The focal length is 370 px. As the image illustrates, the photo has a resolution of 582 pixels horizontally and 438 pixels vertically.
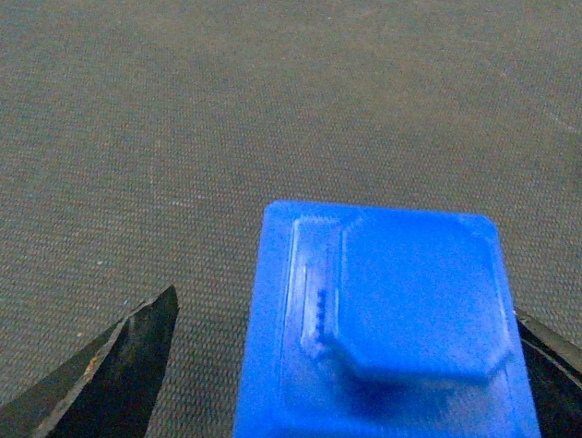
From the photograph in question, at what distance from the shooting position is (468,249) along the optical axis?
65 mm

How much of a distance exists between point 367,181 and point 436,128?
0.159 feet

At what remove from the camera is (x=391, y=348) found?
0.052 m

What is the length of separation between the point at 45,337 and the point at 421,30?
0.238 meters

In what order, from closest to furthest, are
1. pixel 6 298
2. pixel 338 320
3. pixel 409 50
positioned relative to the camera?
pixel 338 320 < pixel 6 298 < pixel 409 50

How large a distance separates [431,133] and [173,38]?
15.0cm

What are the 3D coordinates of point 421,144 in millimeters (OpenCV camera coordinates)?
(60, -34, 169)

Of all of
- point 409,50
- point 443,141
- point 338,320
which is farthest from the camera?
point 409,50

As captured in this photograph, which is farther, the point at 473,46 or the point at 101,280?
the point at 473,46

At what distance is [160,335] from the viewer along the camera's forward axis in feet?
0.312

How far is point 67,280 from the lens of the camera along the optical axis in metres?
0.135

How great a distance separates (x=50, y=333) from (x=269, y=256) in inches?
3.90

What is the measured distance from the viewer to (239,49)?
20.7 cm

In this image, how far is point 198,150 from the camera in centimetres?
16.8

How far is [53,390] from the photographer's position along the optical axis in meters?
0.064

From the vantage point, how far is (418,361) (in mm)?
52

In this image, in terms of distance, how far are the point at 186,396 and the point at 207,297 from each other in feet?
0.106

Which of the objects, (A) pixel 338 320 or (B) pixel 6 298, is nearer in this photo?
(A) pixel 338 320

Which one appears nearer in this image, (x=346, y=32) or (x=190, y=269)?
(x=190, y=269)

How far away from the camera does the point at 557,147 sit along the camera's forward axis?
16.9 centimetres

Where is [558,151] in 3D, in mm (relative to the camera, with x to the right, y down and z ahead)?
(122, -31, 168)

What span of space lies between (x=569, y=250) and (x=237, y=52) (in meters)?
0.183

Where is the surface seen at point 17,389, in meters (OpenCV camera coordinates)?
(-0.090, 0.056, 0.123)
